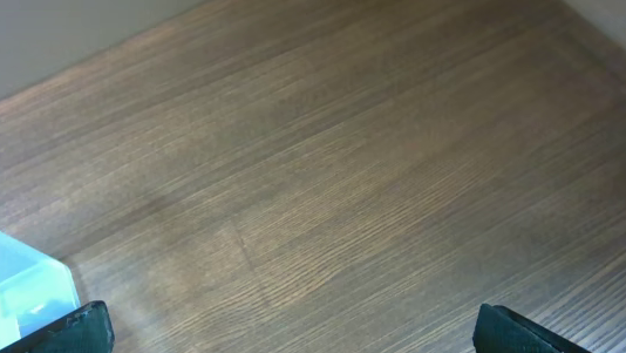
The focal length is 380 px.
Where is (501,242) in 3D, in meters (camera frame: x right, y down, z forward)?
(0.178, 0.062, 0.362)

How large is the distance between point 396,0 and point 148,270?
1.418ft

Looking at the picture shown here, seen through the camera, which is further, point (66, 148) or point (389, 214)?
point (66, 148)

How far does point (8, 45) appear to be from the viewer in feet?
1.33

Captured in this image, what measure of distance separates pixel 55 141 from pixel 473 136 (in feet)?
1.51

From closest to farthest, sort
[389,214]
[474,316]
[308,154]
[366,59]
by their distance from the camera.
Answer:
1. [474,316]
2. [389,214]
3. [308,154]
4. [366,59]

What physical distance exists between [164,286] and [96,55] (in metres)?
0.31

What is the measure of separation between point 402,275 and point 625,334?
19.1 cm

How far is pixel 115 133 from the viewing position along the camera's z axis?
42.1 cm

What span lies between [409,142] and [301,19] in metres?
0.21

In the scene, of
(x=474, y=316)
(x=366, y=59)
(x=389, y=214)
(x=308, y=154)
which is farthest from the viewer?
(x=366, y=59)

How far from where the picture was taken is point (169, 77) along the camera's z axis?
1.479ft

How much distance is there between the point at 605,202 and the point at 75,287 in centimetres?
51.9

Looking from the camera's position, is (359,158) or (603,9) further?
(603,9)

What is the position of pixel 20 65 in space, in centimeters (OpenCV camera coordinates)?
(-33.8, -12.9, 42.8)

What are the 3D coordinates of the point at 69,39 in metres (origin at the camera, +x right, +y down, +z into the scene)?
(-0.286, -0.162, 0.438)

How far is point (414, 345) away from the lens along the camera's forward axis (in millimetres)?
327

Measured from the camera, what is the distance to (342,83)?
44.0 centimetres

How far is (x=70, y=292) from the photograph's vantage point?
345 millimetres

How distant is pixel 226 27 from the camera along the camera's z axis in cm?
48.0

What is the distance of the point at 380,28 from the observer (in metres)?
0.47

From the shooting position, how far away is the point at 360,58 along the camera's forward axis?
454 mm

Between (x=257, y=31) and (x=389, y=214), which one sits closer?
(x=389, y=214)
